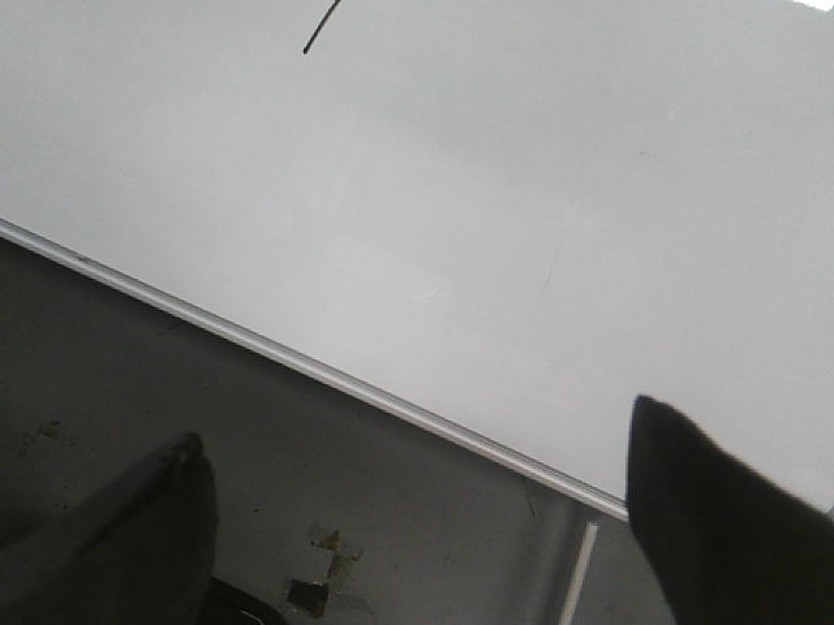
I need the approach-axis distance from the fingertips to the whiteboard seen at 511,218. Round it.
30 cm along the approach axis.
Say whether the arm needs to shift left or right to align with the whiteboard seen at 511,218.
Right, as far as I can tell.
